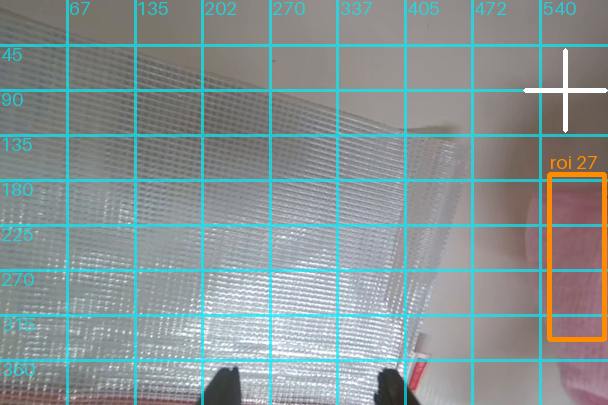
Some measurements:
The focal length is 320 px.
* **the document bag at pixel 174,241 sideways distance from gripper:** 6.9 cm left
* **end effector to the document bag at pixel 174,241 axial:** 7.7 cm
